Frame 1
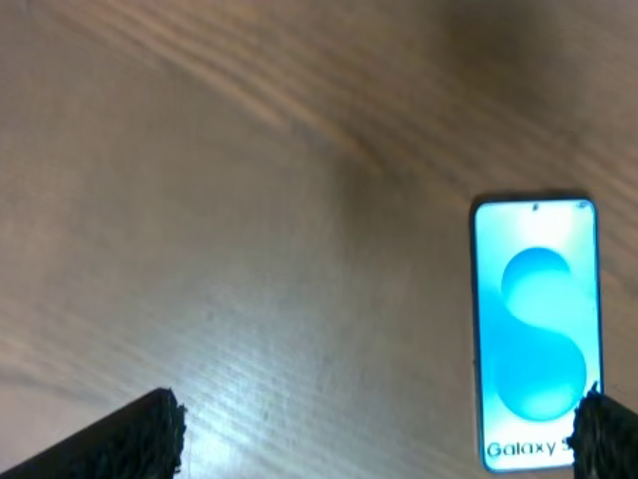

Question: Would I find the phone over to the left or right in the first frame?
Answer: Right.

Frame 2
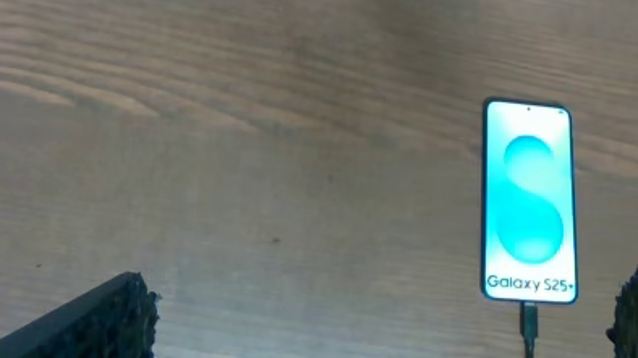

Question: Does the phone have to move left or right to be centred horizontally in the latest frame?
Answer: Left.

